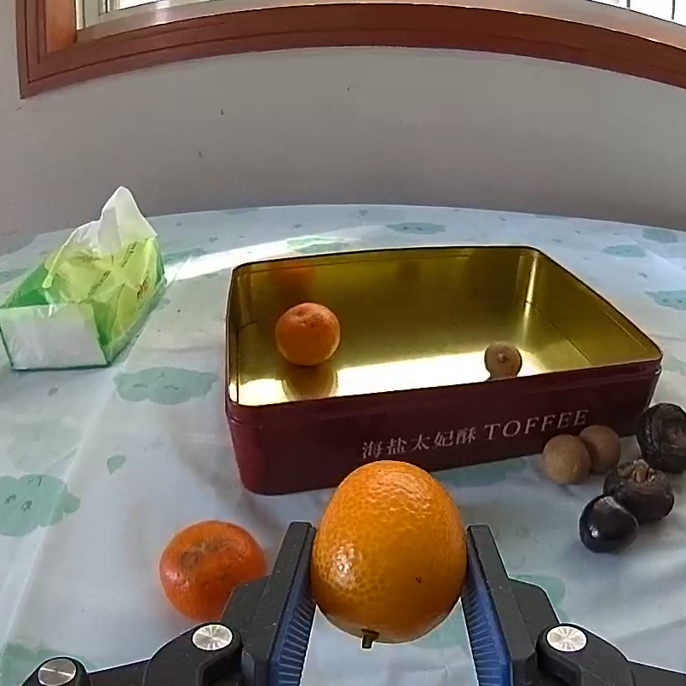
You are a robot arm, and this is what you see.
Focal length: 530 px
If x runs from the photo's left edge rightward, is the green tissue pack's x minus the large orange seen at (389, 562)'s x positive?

No

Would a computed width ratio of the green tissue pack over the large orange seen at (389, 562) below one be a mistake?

Yes

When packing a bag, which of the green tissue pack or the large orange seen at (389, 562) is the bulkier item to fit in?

The green tissue pack

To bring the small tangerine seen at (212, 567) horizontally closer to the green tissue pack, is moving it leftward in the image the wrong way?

No

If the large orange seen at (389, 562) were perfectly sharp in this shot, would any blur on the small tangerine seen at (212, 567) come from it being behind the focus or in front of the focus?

Behind the focus

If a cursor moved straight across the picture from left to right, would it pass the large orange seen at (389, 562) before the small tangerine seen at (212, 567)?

No

